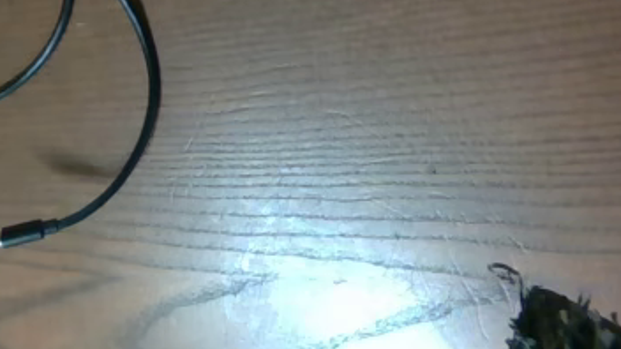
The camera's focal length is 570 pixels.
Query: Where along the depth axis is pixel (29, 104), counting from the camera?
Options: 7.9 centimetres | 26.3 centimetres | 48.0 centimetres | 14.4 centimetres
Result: 26.3 centimetres
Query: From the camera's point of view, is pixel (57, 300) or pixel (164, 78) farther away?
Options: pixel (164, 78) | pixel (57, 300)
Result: pixel (57, 300)
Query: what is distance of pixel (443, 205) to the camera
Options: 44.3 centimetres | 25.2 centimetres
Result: 25.2 centimetres
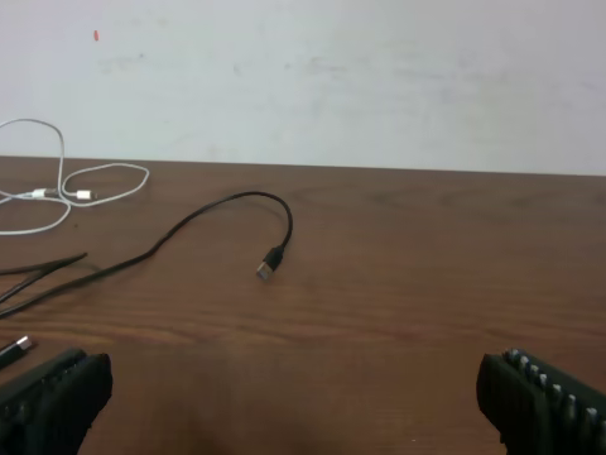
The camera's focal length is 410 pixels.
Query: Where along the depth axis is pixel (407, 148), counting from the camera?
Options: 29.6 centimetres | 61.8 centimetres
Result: 61.8 centimetres
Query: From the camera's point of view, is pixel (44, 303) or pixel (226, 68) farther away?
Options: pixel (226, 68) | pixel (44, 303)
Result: pixel (226, 68)
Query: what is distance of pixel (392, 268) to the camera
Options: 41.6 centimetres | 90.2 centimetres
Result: 41.6 centimetres
